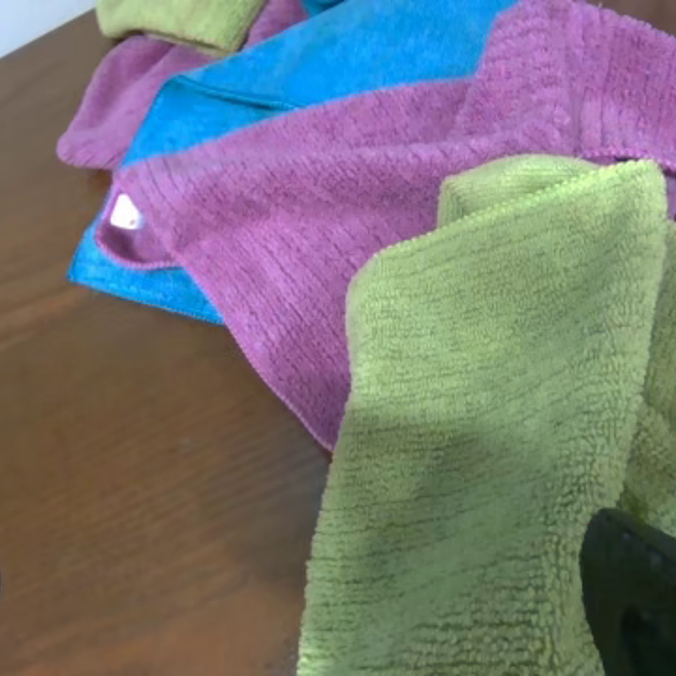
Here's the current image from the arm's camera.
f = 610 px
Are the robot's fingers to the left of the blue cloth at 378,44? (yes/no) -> yes
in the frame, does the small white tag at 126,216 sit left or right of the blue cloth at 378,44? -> left
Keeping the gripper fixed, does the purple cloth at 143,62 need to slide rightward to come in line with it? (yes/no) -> yes
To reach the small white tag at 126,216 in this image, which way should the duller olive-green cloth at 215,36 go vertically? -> down
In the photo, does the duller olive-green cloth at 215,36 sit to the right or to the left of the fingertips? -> left
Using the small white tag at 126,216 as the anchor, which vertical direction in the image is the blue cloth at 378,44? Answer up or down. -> up
